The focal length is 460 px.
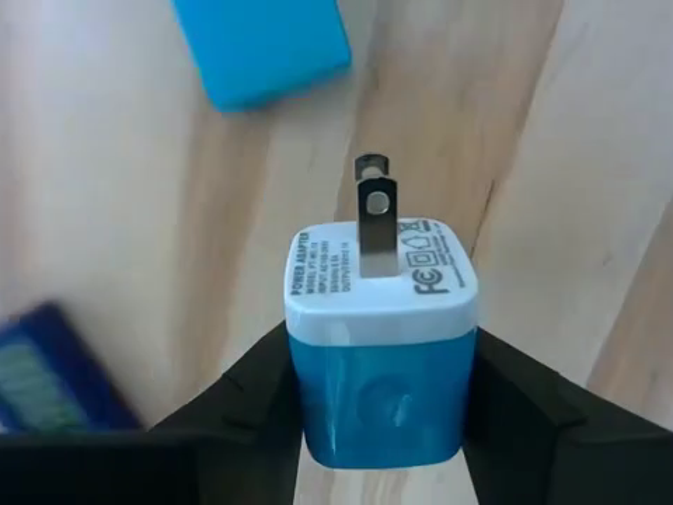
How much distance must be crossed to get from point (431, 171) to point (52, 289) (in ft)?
0.403

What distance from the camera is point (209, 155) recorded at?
127 mm

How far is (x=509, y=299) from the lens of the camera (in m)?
0.134

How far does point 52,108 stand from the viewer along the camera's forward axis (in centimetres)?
12.6

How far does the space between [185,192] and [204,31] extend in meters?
0.045

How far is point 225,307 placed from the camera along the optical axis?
14.1 centimetres

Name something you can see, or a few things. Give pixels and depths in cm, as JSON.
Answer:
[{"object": "blue-and-white plug adapter", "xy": [379, 349], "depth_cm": 7.0}, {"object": "flat teal block", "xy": [260, 51], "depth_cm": 10.2}]

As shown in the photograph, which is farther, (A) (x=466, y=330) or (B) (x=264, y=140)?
(B) (x=264, y=140)

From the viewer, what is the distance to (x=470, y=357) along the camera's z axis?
0.249ft

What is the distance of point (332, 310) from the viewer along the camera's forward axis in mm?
68

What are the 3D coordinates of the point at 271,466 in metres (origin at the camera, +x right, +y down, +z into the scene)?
(-0.009, 0.031, 0.065)

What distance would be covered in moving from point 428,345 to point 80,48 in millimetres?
118

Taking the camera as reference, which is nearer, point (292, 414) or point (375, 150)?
point (292, 414)

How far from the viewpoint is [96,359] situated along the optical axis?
0.150 m

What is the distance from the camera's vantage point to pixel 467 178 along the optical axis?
12.4 cm

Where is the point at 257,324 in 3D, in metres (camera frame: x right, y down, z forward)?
(-0.025, 0.023, 0.142)

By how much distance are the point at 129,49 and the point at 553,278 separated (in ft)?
0.435

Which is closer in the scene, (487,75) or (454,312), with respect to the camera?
(454,312)
